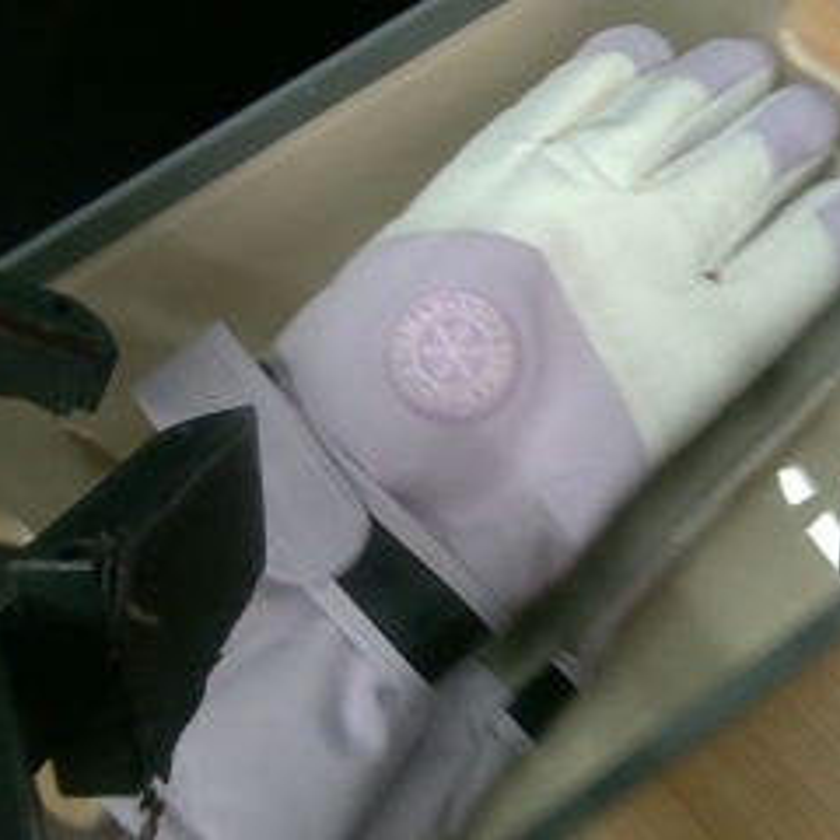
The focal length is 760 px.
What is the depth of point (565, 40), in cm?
24.0
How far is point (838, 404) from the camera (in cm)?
22.1
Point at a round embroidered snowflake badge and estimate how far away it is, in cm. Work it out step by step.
Position in the image: (449, 344)
Edges: (390, 355), (516, 355)
Size in the image = 516 - 390 = 126 px
Actual size ≈ 2.8 cm
Depth = focal length · actual size / size in the image = 760 · 2.8 / 126 = 16.9 cm
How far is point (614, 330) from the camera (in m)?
0.17
